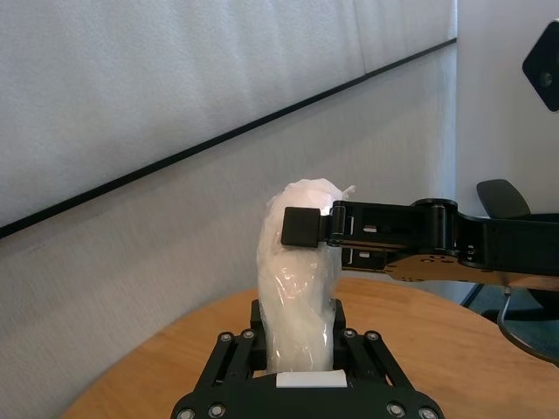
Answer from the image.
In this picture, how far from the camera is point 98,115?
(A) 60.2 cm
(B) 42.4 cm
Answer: (B)
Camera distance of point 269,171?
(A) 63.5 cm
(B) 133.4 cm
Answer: (A)
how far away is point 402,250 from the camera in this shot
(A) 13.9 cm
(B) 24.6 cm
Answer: (A)
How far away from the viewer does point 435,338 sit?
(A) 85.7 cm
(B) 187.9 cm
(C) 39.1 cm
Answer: (C)
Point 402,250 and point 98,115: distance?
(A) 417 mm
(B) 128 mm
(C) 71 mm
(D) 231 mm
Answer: (A)
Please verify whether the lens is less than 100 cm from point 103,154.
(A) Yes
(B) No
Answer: (A)
